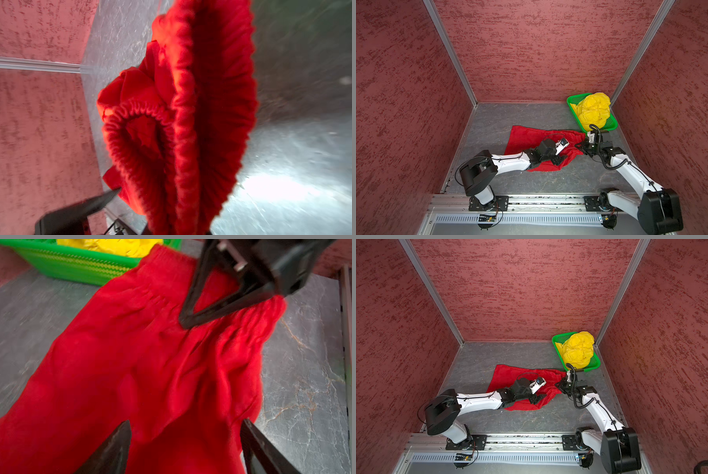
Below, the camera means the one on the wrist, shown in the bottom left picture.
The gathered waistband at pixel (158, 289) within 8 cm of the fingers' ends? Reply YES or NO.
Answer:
NO.
